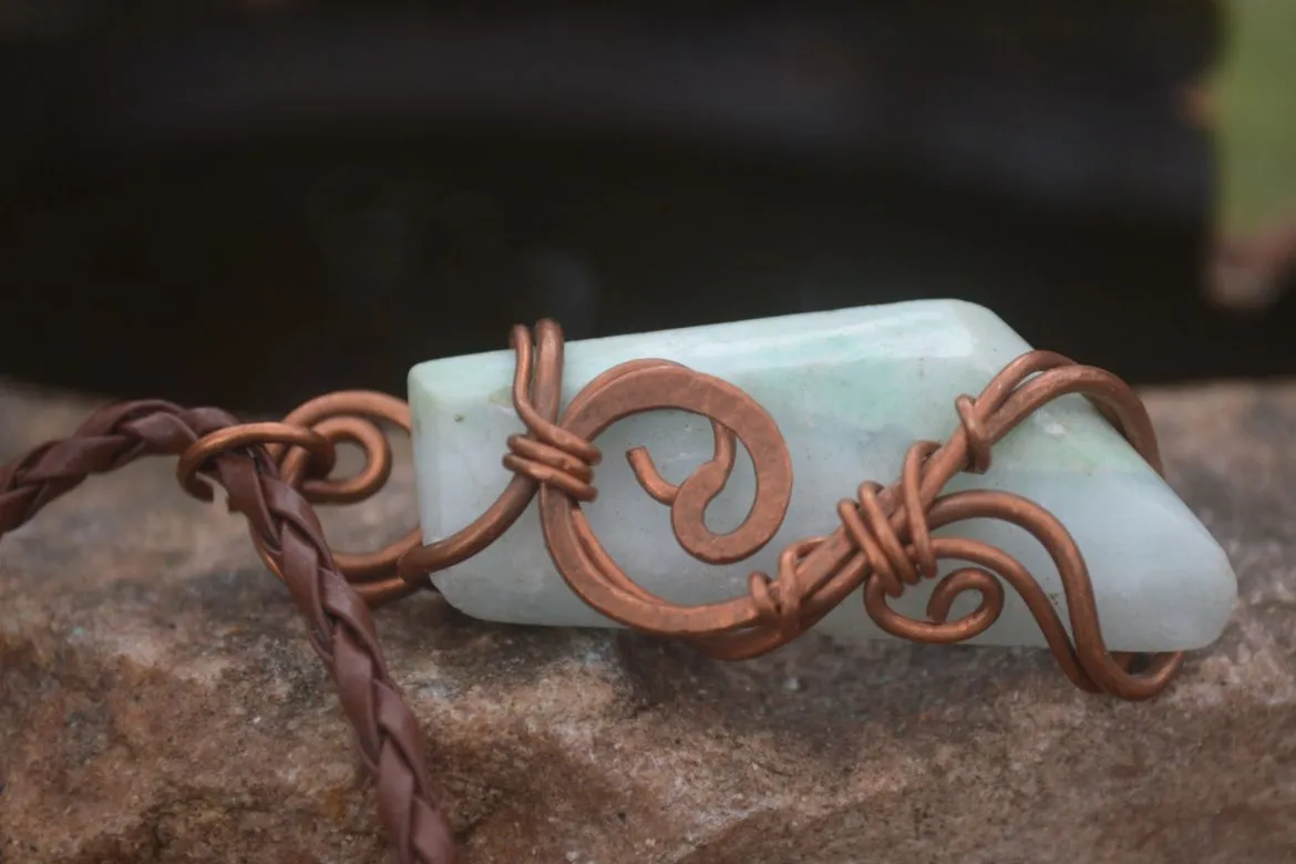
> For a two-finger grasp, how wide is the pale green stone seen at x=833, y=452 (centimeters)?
about 1.7 centimetres
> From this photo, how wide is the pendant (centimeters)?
about 1.7 centimetres
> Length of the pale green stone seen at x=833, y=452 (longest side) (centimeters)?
about 4.3 centimetres
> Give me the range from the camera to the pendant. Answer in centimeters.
about 11.8 centimetres
